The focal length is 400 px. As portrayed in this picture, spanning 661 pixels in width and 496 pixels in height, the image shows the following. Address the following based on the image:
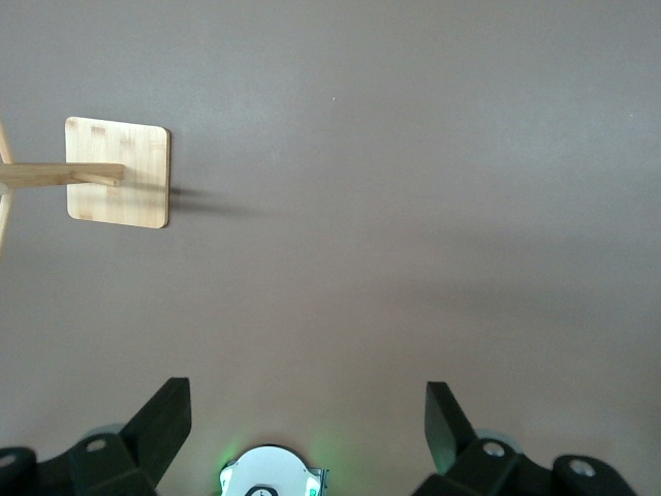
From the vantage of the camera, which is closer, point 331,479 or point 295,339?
point 295,339

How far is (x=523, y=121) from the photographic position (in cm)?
61.0

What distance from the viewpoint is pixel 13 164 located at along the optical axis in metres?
0.416

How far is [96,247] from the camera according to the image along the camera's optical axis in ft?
2.179

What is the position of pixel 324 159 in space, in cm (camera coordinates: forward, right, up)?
(62.8, -1.4, 14.5)

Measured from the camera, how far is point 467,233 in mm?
648

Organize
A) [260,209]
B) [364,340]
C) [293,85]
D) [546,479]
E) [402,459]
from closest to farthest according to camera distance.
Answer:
[546,479] < [293,85] < [260,209] < [364,340] < [402,459]

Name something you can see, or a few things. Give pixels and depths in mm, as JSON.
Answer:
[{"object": "wooden rack", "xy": [116, 185], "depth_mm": 533}]

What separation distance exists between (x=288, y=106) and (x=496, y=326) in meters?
0.497

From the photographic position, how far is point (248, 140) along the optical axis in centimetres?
62.3

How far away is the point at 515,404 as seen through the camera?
28.07 inches

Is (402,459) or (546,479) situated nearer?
(546,479)

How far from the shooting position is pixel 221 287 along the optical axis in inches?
26.60

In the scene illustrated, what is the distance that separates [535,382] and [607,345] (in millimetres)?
137

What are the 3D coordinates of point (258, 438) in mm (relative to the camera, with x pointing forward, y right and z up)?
(737, -139, -345)

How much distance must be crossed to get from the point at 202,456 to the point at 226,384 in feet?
0.524

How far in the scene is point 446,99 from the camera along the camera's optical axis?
0.606m

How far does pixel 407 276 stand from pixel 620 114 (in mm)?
407
